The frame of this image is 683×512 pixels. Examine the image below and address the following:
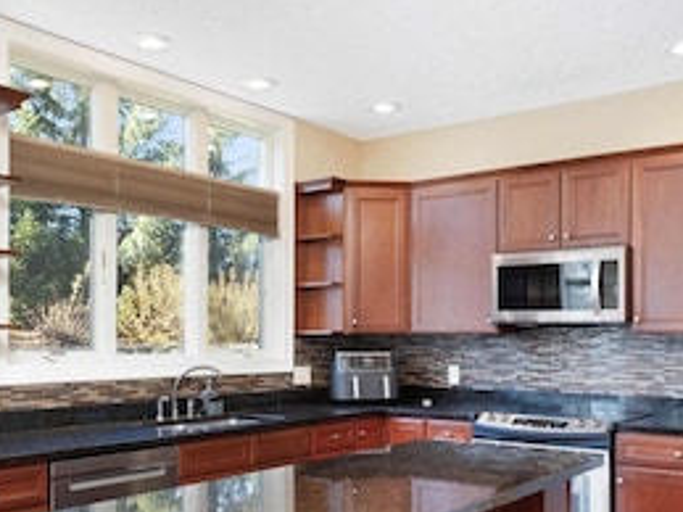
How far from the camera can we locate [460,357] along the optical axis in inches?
201

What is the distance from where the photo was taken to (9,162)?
349 cm

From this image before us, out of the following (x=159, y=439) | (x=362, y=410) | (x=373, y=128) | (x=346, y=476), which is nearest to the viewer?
(x=346, y=476)

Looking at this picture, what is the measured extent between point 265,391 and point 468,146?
2033 millimetres

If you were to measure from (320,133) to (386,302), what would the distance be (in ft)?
4.03

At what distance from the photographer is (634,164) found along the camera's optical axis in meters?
4.16

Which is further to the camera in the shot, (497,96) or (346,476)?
(497,96)

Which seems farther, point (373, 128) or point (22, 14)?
point (373, 128)

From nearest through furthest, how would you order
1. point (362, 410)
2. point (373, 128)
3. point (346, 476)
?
point (346, 476), point (362, 410), point (373, 128)

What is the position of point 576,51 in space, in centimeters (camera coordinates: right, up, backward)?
(112, 96, -392)

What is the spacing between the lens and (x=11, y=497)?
8.94ft

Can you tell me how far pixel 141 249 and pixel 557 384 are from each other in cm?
250

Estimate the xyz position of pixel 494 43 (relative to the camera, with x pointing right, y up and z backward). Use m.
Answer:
(0.71, 0.97, -3.83)

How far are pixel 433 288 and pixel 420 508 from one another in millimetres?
3080

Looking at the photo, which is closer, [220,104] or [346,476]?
[346,476]

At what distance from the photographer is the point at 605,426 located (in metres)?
3.82

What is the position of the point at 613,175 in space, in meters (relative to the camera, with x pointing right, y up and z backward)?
(1.43, 0.41, -4.24)

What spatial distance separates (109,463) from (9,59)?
1.83 m

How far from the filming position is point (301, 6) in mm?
3428

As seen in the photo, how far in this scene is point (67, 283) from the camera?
3.81 meters

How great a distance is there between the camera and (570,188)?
14.4ft

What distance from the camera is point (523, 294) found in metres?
4.45

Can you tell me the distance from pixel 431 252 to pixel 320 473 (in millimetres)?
2769
